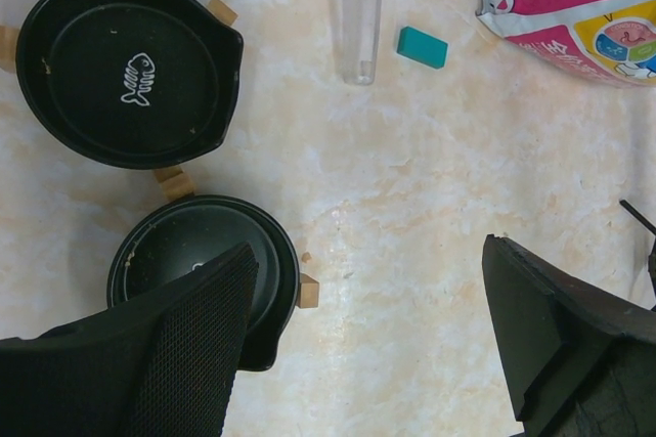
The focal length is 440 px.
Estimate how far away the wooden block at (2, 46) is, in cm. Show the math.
Real size ≈ 2.4 cm
Opposite edges: (1, 67), (4, 26)
Size in pixels = √((4 - 1)² + (67 - 26)²) = 41 px
Distance = focal length × real size / size in pixels = 440 × 2.4 / 41 = 25.8 cm
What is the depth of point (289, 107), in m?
0.387
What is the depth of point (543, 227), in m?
0.534
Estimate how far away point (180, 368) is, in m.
0.088
